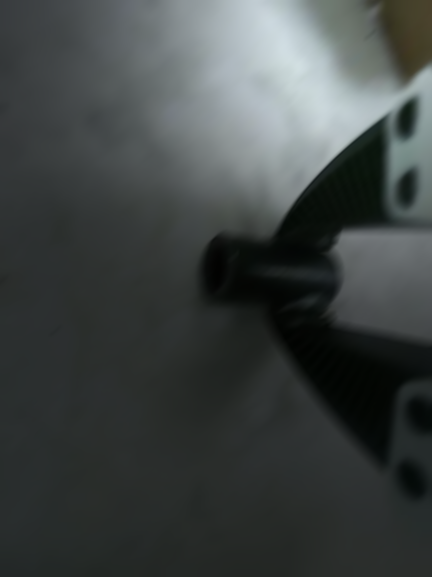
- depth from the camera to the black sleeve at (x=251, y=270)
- approx. 97 mm
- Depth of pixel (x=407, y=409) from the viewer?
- approx. 74 mm
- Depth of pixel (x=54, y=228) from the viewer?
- approx. 88 mm
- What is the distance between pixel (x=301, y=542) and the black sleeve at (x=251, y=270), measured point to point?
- approx. 86 mm
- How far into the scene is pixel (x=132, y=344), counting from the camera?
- approx. 97 mm
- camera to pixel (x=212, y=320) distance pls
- approx. 105 mm
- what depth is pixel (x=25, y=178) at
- approx. 86 mm
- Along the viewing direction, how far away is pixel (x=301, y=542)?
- approx. 122 mm
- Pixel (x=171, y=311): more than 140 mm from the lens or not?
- no
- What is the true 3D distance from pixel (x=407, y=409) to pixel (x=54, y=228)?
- approx. 79 mm
